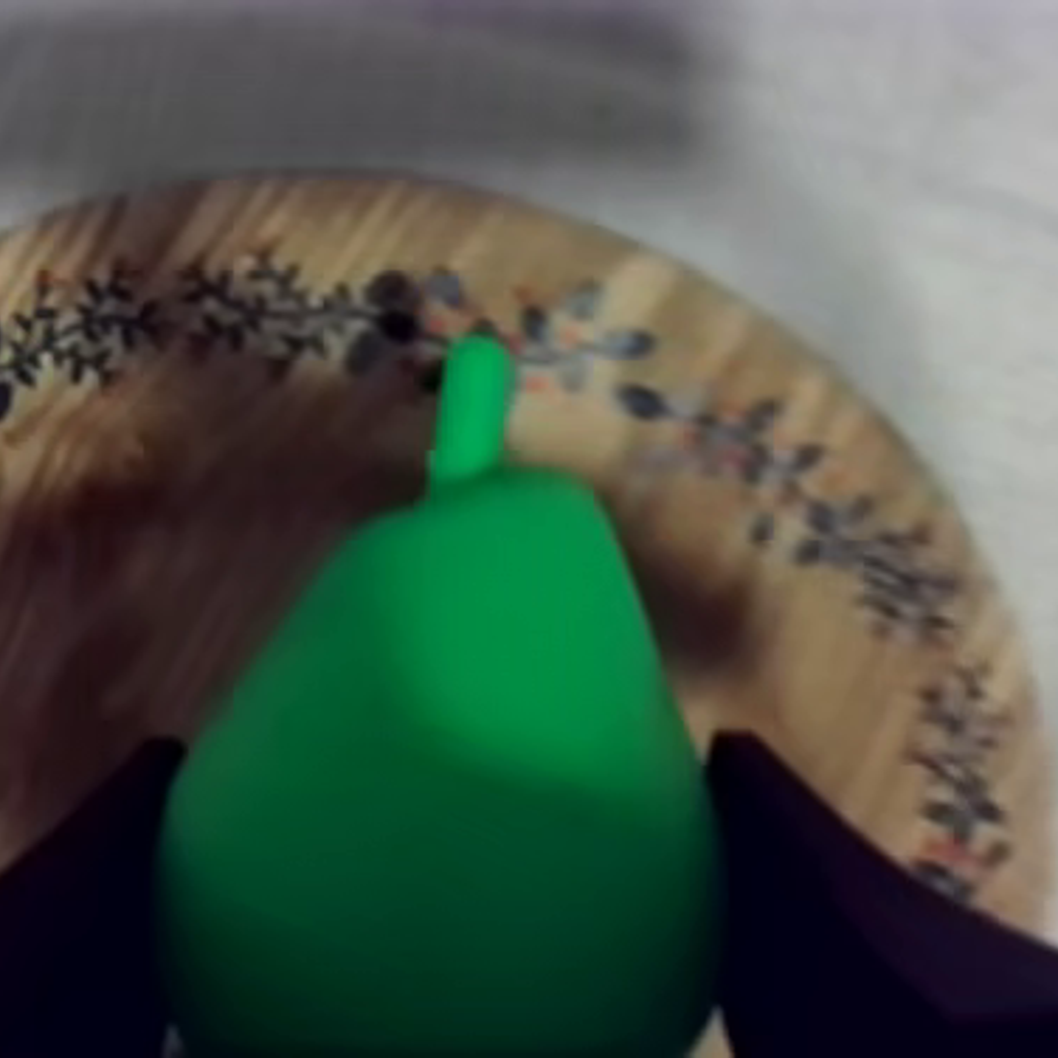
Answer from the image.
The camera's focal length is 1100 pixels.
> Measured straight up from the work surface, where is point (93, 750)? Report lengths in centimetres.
0.0 centimetres
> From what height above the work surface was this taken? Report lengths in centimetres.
18.8 centimetres
